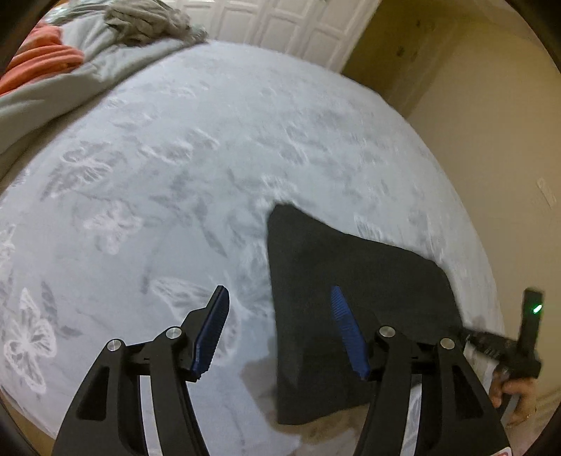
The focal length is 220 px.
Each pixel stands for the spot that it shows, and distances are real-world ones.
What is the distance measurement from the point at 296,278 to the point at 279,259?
29 millimetres

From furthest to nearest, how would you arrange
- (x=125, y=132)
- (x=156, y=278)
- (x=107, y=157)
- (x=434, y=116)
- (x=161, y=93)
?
1. (x=434, y=116)
2. (x=161, y=93)
3. (x=125, y=132)
4. (x=107, y=157)
5. (x=156, y=278)

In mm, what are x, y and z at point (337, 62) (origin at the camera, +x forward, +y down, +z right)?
(1539, -1660, 528)

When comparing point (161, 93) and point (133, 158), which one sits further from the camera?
point (161, 93)

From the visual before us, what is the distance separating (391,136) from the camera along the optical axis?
66.4 centimetres

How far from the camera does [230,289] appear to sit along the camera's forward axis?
0.670ft

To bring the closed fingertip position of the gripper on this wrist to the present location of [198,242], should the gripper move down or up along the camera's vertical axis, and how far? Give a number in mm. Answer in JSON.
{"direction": "up", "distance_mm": 28}

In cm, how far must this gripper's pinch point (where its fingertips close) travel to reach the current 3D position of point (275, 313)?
8.6

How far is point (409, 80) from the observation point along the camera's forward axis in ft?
7.20

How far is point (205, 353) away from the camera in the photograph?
7.3 centimetres

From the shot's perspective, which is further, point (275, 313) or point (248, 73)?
point (248, 73)

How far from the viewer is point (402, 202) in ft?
1.34

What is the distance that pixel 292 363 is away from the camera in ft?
0.58

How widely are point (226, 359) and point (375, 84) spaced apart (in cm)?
446.5

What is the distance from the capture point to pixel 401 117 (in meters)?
1.03

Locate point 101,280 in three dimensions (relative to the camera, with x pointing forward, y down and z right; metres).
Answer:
(0.157, 0.045, -0.180)

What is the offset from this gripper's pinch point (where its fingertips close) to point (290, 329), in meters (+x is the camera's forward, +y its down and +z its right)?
(0.064, 0.056, 0.008)

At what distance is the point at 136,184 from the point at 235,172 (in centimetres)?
14.2

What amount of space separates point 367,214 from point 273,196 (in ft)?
0.53

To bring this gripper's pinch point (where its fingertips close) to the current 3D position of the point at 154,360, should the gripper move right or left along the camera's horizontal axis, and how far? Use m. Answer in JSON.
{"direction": "left", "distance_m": 0.044}

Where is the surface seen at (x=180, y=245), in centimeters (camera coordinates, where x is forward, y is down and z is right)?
(21.0, 1.1, -10.7)

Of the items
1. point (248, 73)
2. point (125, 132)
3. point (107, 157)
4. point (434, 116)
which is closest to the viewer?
point (107, 157)

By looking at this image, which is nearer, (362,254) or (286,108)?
(362,254)

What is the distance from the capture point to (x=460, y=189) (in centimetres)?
150.9

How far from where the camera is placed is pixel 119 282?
16.5cm

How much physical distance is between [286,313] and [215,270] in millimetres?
84

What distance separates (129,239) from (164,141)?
18.8 centimetres
